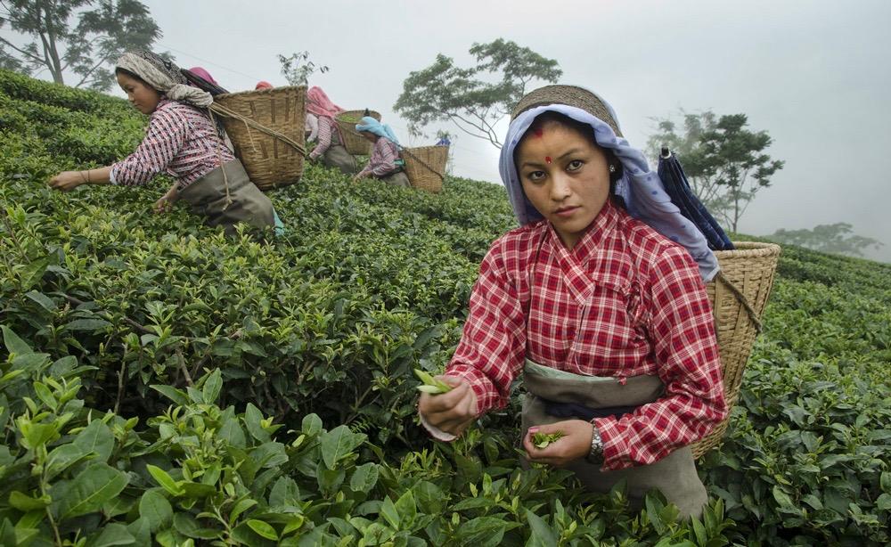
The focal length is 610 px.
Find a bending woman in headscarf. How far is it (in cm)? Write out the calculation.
Position in the image: (590, 310)
Edges: (554, 85), (633, 502)
Span in the image = √((633 − 554)² + (502 − 85)²) = 424 px
True span ≈ 72.8 cm
Depth = focal length × true span ÷ span in the image = 610 × 72.8 ÷ 424 = 104.7 cm
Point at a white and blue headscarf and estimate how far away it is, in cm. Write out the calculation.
Position in the image: (627, 186)
Edges: (510, 127), (716, 257)
Span in the image = √((716 − 510)² + (257 − 127)²) = 244 px
True span ≈ 41.7 cm
Depth = focal length × true span ÷ span in the image = 610 × 41.7 ÷ 244 = 104.2 cm
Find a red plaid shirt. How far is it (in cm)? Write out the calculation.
Position in the image: (609, 333)
Edges: (481, 269), (722, 387)
Span in the image = √((722 − 481)² + (387 − 269)²) = 268 px
True span ≈ 46.0 cm
Depth = focal length × true span ÷ span in the image = 610 × 46.0 ÷ 268 = 104.7 cm
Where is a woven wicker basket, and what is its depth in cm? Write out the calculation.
Position in the image: (738, 316)
Edges: (706, 452), (752, 241)
Span in the image = √((752 − 706)² + (452 − 241)²) = 216 px
True span ≈ 39.8 cm
Depth = focal length × true span ÷ span in the image = 610 × 39.8 ÷ 216 = 112.4 cm
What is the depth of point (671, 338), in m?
1.003
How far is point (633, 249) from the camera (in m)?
1.056
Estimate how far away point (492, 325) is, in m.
1.116
